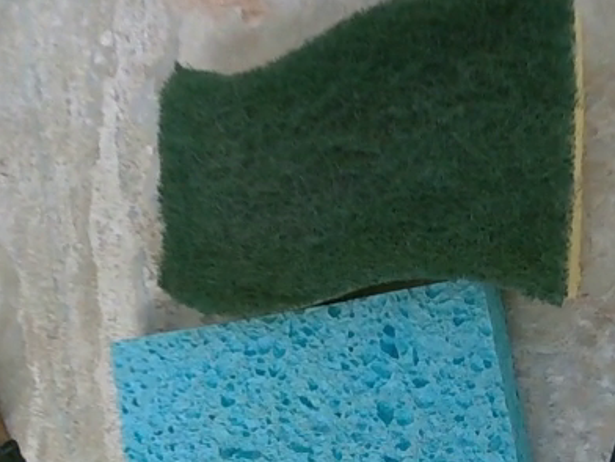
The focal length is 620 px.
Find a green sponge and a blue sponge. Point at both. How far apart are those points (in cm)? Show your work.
Green sponge: at (403, 150), depth ≈ 13.9 cm
Blue sponge: at (331, 456), depth ≈ 15.5 cm
Offset across the image ≈ 7.6 cm
Depth offset = 15.5 - 13.9 = 1.6 cm
Distance = √(offset across the image² + depth offset²) = √(7.6² + 1.6²) = 7.8 cm
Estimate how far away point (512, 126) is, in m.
0.128
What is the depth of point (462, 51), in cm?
13.2
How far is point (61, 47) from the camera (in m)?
0.235
